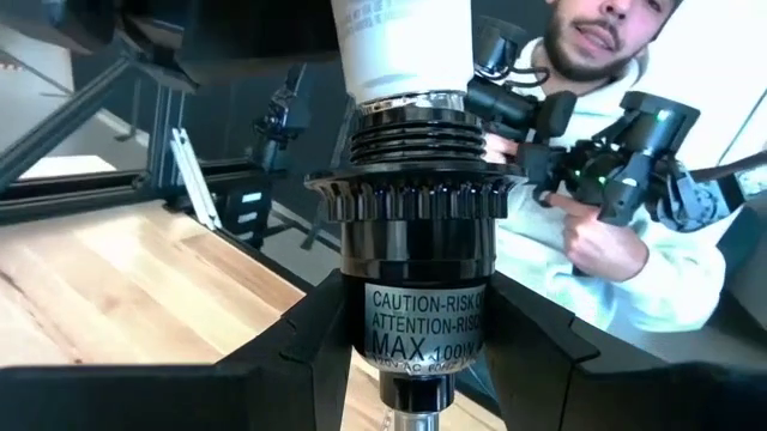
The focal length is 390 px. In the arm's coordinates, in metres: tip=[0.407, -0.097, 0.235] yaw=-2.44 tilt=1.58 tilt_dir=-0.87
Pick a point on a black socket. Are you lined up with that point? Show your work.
Black socket: at (416, 241)
Going straight down, the gripper lands: below the picture
Offset right in the picture ~ -0.009 m
Offset up in the picture ~ -0.022 m, after correcting for the viewing angle (in raw pixels, the point is above the landing spot)
Picture right, in the arm's axes = (cos(yaw), sin(yaw)) = (cos(-2.44), sin(-2.44)) = (-0.764, -0.645)
Picture up, in the arm's axes = (-sin(yaw), cos(yaw)) = (0.645, -0.764)
Move = offset right * picture right + offset up * picture up = -0.009 * (-0.764, -0.645) + (-0.022) * (0.645, -0.764) = (-0.007, 0.023) m
New position = tip + move = (0.407, -0.097) + (-0.007, 0.023) = (0.400, -0.074) m
Distance to move = sqrt((-0.007)**2 + 0.023**2) = 0.024 m
Lined up (within 0.02 m)? 0.024 >= 0.02, so no
